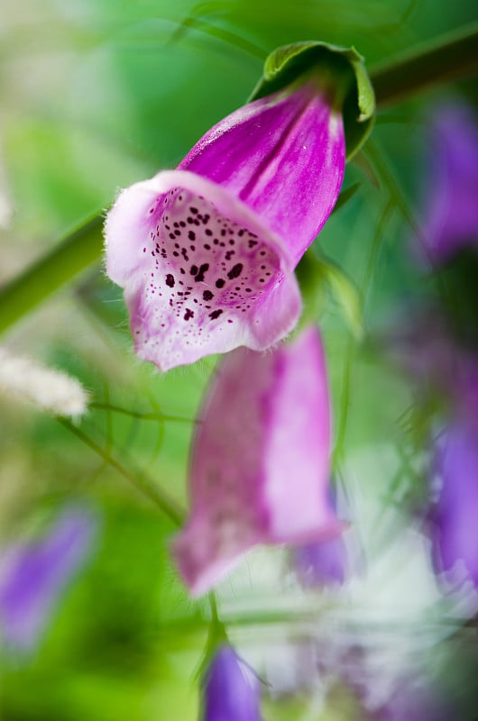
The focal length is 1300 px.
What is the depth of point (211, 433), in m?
0.207
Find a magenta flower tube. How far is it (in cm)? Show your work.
Location: (230, 226)
Edges: (141, 356), (330, 75)
Size in the image = √((330 − 141)² + (356 − 75)²) = 339 px
Physical size ≈ 4.1 cm
Distance = focal length × physical size ÷ size in the image = 1300 × 4.1 ÷ 339 = 15.7 cm
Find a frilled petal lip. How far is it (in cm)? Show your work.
Location: (137, 260)
Edges: (115, 203), (278, 340)
Size in the image = √((278 − 115)² + (340 − 203)²) = 213 px
Physical size ≈ 2.5 cm
Distance = focal length × physical size ÷ size in the image = 1300 × 2.5 ÷ 213 = 15.3 cm
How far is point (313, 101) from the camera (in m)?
0.165
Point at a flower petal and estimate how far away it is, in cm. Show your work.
Location: (258, 460)
Edges: (202, 592), (310, 329)
Size in the image = √((310 − 202)² + (592 − 329)²) = 284 px
Physical size ≈ 4.5 cm
Distance = focal length × physical size ÷ size in the image = 1300 × 4.5 ÷ 284 = 20.6 cm
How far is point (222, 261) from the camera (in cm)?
15.7
